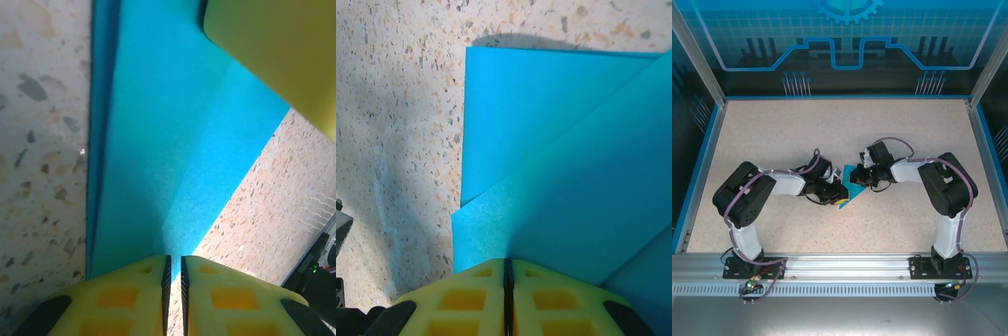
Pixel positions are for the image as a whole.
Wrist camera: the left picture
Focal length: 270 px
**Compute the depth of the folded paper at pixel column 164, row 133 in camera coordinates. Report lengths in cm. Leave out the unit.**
7.1

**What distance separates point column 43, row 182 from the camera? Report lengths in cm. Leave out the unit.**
5.2

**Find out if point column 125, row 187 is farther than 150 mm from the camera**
Nope

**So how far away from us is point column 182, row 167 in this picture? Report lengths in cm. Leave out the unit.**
8.3

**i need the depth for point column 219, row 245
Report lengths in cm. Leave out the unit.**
13.1

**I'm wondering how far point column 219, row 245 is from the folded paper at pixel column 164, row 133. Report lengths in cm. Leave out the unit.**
8.0

